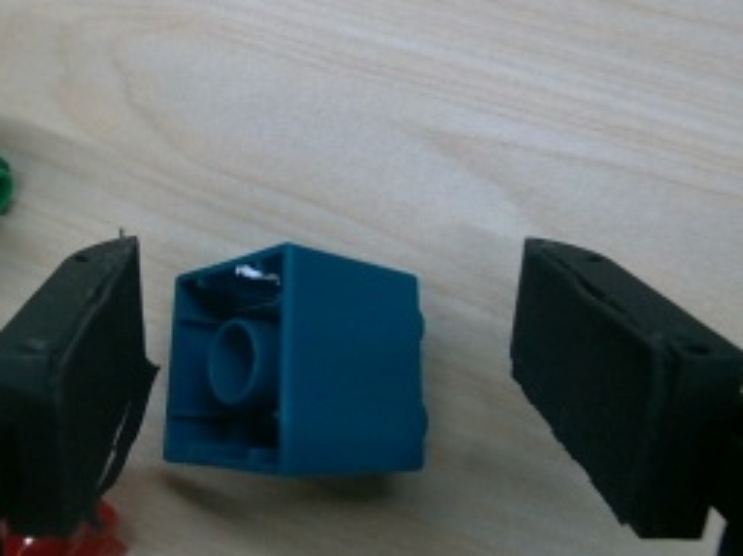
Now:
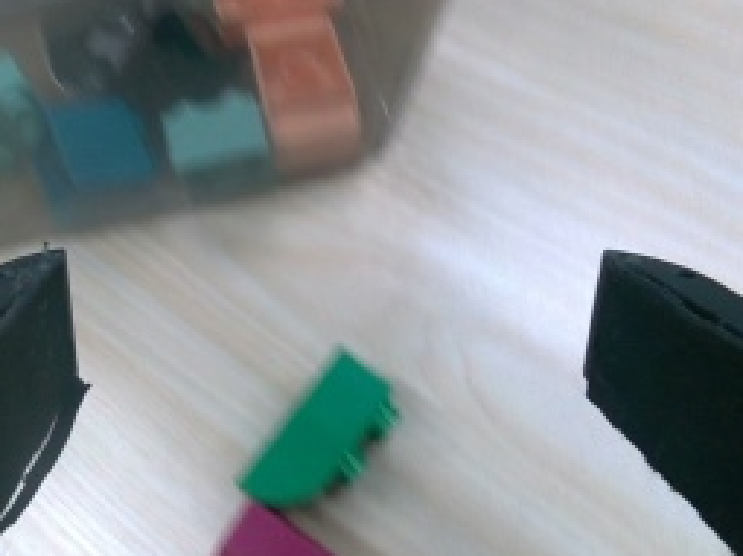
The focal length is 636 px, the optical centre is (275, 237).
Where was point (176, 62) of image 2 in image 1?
out of view
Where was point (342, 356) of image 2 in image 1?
out of view
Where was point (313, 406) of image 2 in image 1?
out of view
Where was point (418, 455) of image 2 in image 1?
[61, 219]
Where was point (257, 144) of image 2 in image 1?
out of view
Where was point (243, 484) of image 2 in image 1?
out of view
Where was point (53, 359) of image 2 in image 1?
on the gripper
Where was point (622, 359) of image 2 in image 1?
on the gripper
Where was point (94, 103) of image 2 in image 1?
out of view
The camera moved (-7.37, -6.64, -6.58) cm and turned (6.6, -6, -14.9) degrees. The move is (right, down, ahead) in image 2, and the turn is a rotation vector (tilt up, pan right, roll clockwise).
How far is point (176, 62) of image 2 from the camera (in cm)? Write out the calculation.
Match in image 1: out of view, so can't triangulate
Depth ≈ 16.0 cm
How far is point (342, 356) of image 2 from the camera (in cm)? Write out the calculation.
Match in image 1: out of view, so can't triangulate
Depth ≈ 18.0 cm
